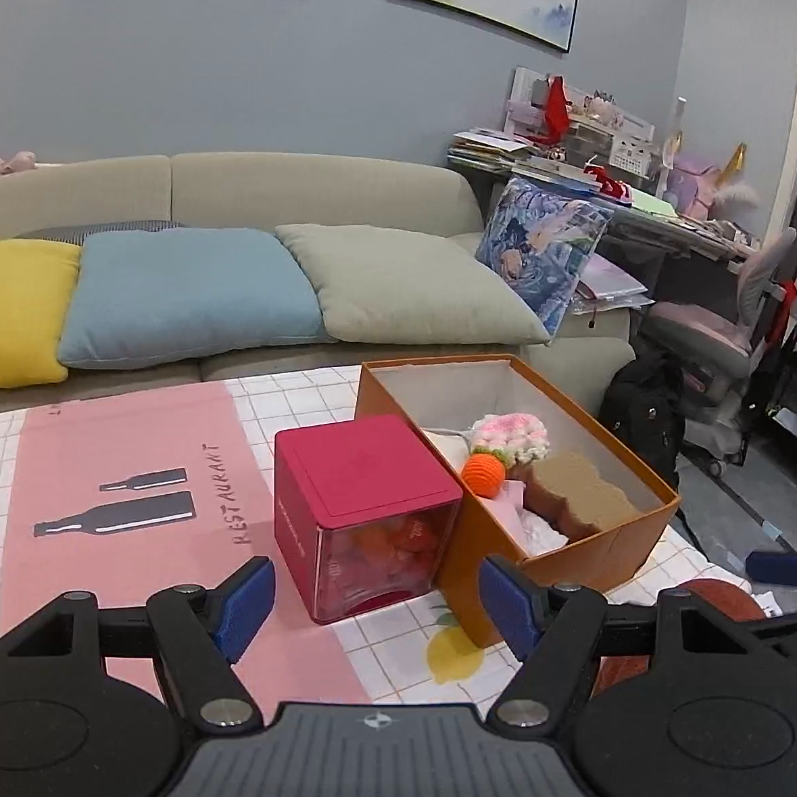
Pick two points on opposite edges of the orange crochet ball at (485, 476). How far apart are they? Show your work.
Real size ≈ 4.0 cm
Edges: (463, 464), (501, 485)
Size in pixels = √((501 − 463)² + (485 − 464)²) = 43 px
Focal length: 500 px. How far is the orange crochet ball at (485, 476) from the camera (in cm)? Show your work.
Depth = focal length × real size ÷ size in pixels = 500 × 4.0 ÷ 43 = 46.5 cm
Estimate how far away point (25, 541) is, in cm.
40.1
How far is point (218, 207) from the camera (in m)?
1.189
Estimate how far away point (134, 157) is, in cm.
109.1
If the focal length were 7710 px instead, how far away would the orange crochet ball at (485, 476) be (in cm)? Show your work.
Depth = focal length × real size ÷ size in pixels = 7710 × 4.0 ÷ 43 = 717.2 cm
